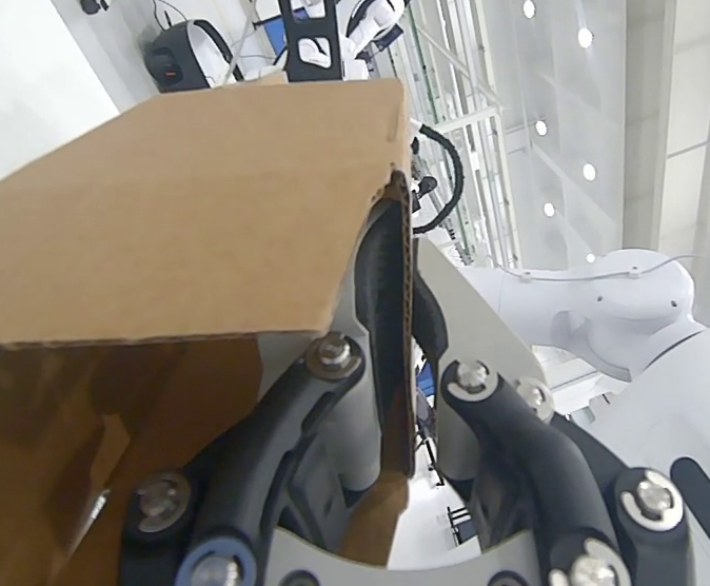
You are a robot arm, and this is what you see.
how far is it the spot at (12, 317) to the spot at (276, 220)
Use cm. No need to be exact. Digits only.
5
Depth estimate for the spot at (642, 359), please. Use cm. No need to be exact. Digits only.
48
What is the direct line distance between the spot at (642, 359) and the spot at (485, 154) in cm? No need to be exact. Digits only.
640
